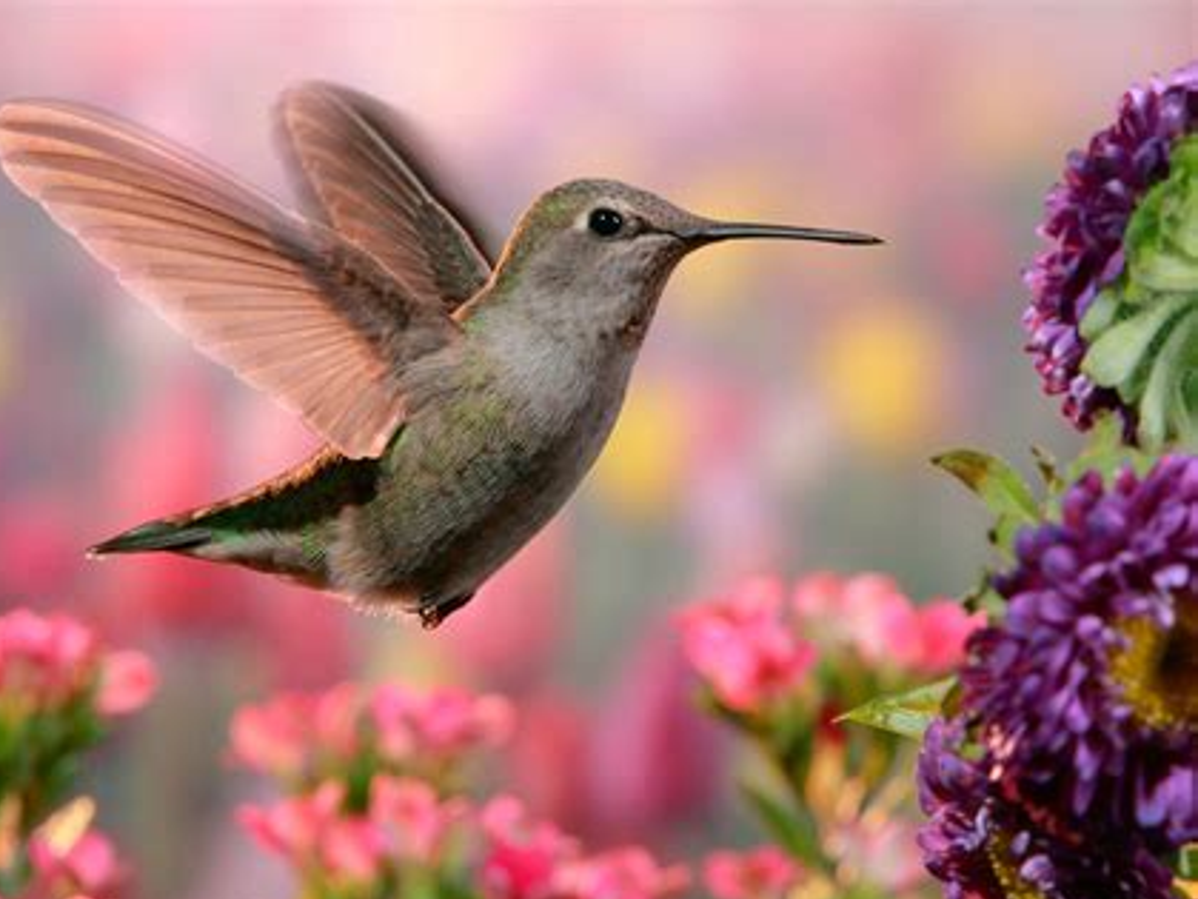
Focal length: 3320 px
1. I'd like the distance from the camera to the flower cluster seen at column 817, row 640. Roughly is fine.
It's roughly 41 cm from the lens.
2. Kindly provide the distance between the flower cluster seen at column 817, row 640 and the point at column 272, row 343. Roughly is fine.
That's roughly 11 cm.
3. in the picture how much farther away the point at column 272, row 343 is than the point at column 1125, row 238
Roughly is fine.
Roughly 6 cm farther from the camera.
